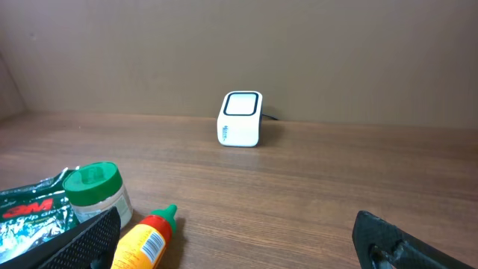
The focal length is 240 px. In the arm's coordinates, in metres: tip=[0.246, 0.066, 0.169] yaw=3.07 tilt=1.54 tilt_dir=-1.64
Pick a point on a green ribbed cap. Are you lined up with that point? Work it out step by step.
Green ribbed cap: at (93, 182)
Going straight down, the gripper lands: below the picture
Gap right in the picture ≈ -0.187 m
Gap up in the picture ≈ 0.171 m
Picture right, in the arm's axes = (cos(yaw), sin(yaw)) = (cos(3.07), sin(3.07)) = (-0.997, 0.072)
Picture up, in the arm's axes = (-sin(yaw), cos(yaw)) = (-0.072, -0.997)
Move = gap right × picture right + gap up × picture up = -0.187 × (-0.997, 0.072) + 0.171 × (-0.072, -0.997) = (0.174, -0.184) m
Goal = tip + move = (0.246, 0.066) + (0.174, -0.184) = (0.420, -0.118) m
Distance to move = √(0.174² + (-0.184)²) = 0.253 m
Lined up (within 0.02 m)? 0.253 ≥ 0.02, so no
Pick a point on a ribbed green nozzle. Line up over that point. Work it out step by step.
Ribbed green nozzle: at (166, 213)
Going straight down, the gripper lands: below the picture
Gap right in the picture ≈ -0.102 m
Gap up in the picture ≈ 0.166 m
Picture right, in the arm's axes = (cos(yaw), sin(yaw)) = (cos(3.07), sin(3.07)) = (-0.997, 0.072)
Picture up, in the arm's axes = (-sin(yaw), cos(yaw)) = (-0.072, -0.997)
Move = gap right × picture right + gap up × picture up = -0.102 × (-0.997, 0.072) + 0.166 × (-0.072, -0.997) = (0.090, -0.173) m
Goal = tip + move = (0.246, 0.066) + (0.090, -0.173) = (0.336, -0.107) m
Distance to move = √(0.090² + (-0.173)²) = 0.195 m
Lined up before moving (within 0.02 m)? 0.195 ≥ 0.02, so no
